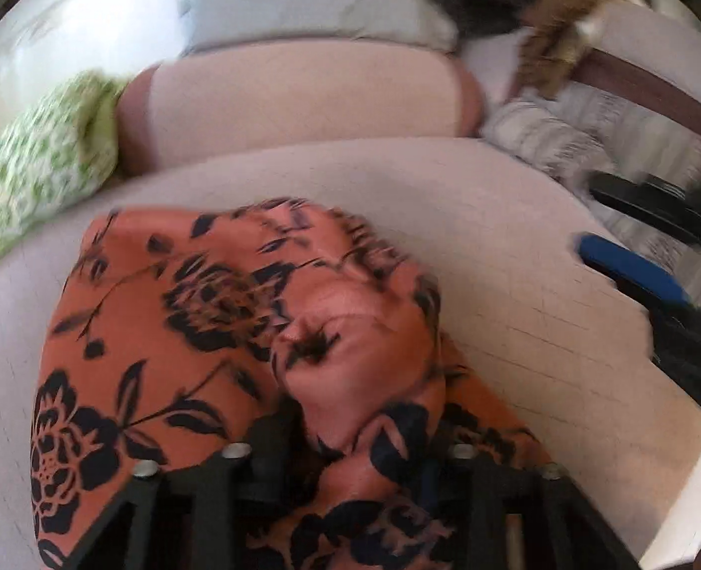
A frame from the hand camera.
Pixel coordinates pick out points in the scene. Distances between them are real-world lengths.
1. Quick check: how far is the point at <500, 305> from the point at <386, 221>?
~143 mm
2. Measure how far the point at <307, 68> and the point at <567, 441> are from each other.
~640 mm
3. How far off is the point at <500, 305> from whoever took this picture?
~230 mm
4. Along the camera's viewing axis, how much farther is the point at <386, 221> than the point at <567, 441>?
~170 mm
